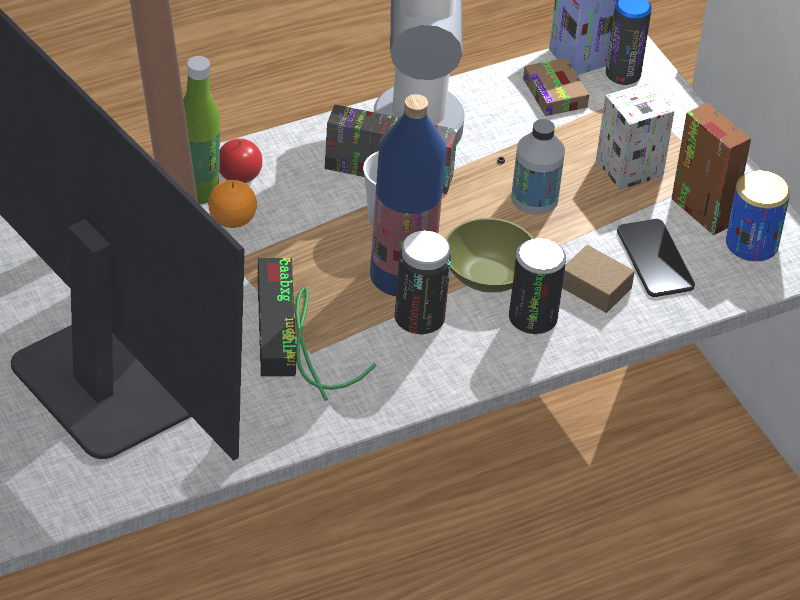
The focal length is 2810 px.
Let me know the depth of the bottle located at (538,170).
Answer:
Approximately 3.86 meters
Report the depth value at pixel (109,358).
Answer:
Approximately 3.57 meters
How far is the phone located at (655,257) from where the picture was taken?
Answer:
Approximately 3.87 meters
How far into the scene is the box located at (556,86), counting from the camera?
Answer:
Approximately 4.08 meters
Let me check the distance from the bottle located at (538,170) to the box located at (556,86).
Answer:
Approximately 0.25 meters
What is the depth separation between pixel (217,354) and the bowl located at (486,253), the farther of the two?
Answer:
Approximately 0.54 meters
